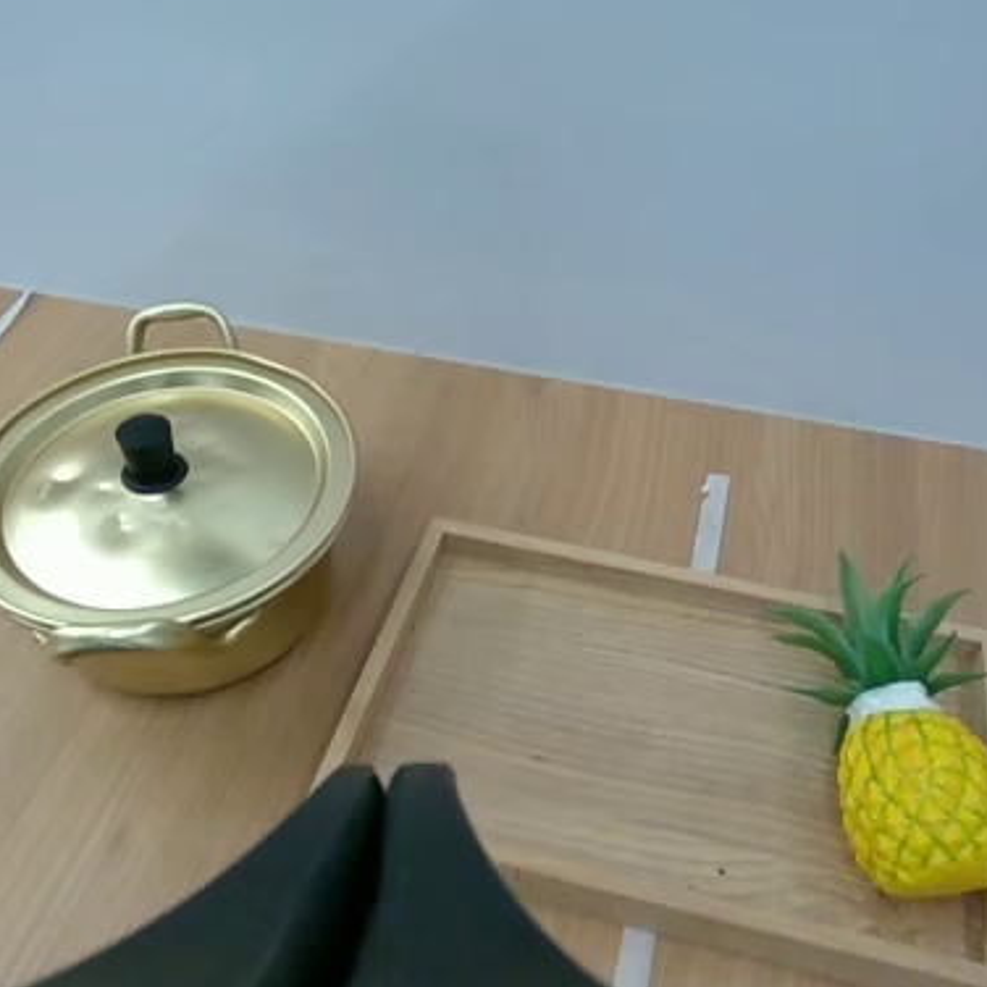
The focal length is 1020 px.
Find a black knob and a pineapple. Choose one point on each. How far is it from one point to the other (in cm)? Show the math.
Black knob: at (150, 471), depth ≈ 42.0 cm
Pineapple: at (933, 820), depth ≈ 34.0 cm
Gap across the image ≈ 31.5 cm
Depth gap = 42.0 - 34.0 = 8.0 cm
Distance = sqrt(gap across the image^2 + depth gap^2) = sqrt(31.5^2 + 8.0^2) = 32.5 cm
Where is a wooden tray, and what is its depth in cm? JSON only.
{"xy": [647, 780], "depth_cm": 40.9}
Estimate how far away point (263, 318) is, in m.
0.63
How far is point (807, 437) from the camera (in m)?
0.56
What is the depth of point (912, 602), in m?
0.48
